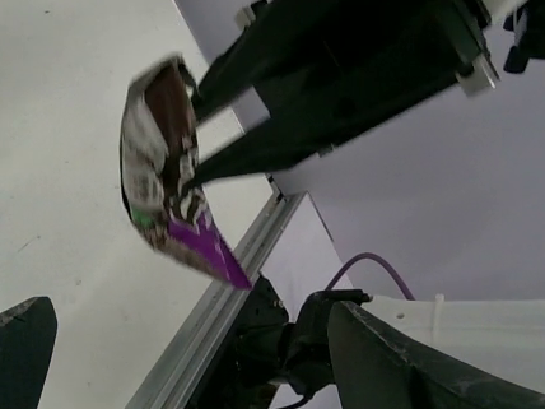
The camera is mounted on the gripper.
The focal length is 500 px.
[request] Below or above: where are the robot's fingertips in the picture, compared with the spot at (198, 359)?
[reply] In the picture, the robot's fingertips are above the spot at (198, 359).
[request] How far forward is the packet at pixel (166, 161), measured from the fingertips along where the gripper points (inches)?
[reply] About 2.1 inches along the axis.
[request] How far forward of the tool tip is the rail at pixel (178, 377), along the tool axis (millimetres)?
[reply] 126 millimetres more.
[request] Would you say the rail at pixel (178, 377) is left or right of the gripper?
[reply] Left, as far as I can tell.
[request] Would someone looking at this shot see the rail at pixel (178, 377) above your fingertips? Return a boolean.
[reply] False.
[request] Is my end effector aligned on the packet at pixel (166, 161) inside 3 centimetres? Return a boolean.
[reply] true
